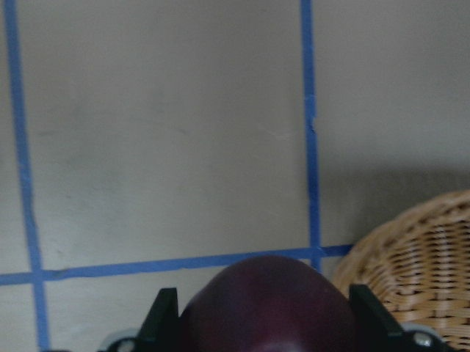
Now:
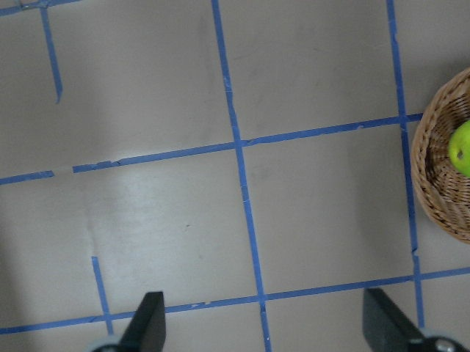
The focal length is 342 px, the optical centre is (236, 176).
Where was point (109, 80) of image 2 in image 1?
out of view
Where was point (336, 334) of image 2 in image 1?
out of view
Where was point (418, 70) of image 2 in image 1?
[343, 178]
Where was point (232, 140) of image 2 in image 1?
[28, 269]
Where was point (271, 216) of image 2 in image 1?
out of view
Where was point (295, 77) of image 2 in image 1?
[142, 172]
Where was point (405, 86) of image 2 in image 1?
[322, 201]
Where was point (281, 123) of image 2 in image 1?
[115, 247]
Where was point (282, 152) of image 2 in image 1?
[115, 294]
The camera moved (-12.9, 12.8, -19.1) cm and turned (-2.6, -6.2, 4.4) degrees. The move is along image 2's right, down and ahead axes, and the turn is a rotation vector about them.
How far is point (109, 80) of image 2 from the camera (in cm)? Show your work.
In image 1: out of view, so can't triangulate
Depth: about 48.8 cm
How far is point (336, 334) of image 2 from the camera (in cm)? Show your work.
In image 1: out of view, so can't triangulate
Depth: about 52.8 cm
